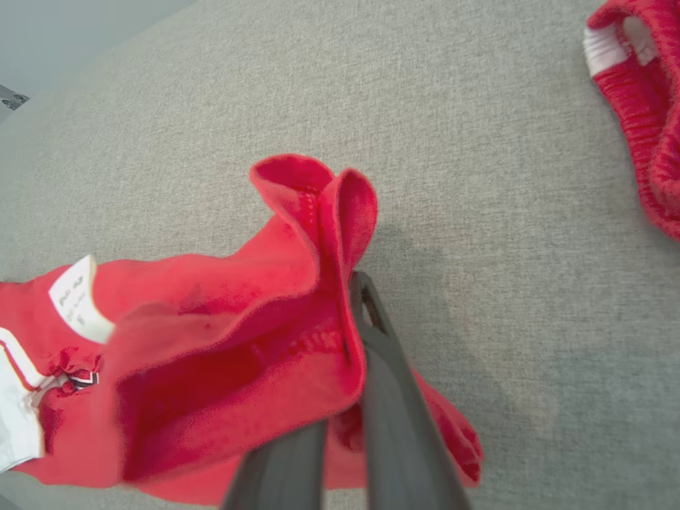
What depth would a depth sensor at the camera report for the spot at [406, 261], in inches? Around 6.0 inches.
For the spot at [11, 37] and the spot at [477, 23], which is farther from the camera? The spot at [11, 37], by depth.
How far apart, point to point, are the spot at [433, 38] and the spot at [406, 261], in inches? Best guess: 4.5 inches.
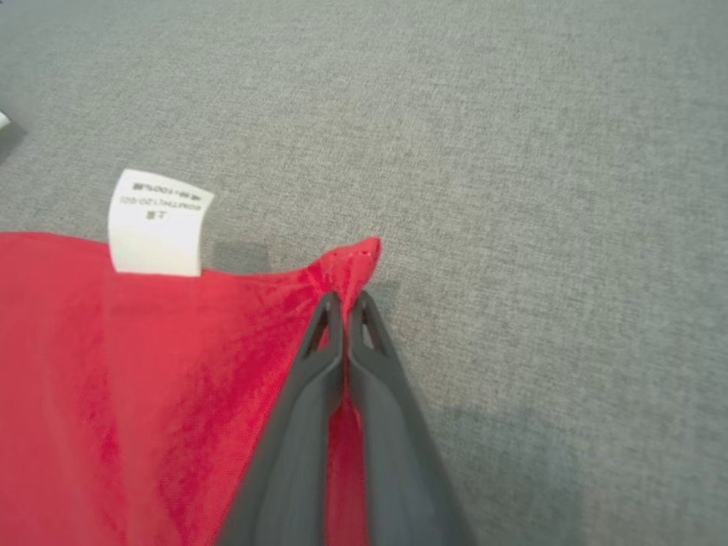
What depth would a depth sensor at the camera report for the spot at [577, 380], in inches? Around 4.2 inches.
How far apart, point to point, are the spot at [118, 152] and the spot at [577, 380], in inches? Best guess: 8.0 inches.
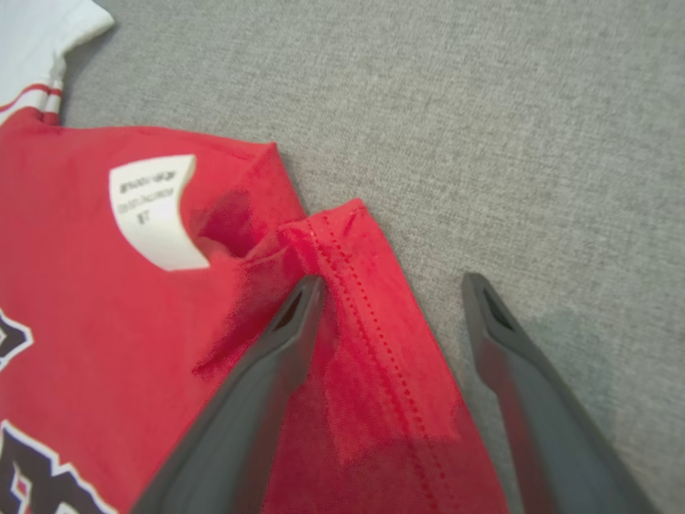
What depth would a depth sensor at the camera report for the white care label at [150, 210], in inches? Around 3.5 inches.
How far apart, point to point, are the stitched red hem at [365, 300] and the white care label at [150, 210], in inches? Best guess: 2.3 inches.
